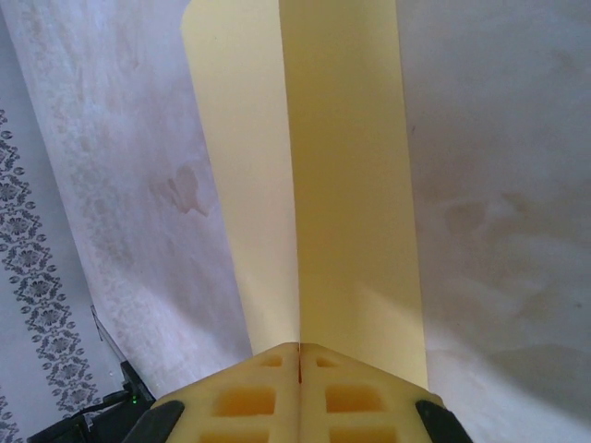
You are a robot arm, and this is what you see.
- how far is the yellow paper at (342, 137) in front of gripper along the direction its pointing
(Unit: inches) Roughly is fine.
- approximately 1 inch
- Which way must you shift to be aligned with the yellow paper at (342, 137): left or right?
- right
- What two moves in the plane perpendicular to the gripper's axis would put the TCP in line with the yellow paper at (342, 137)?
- right by 1.2 cm, up by 5.2 cm
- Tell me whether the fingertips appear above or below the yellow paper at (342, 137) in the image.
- below
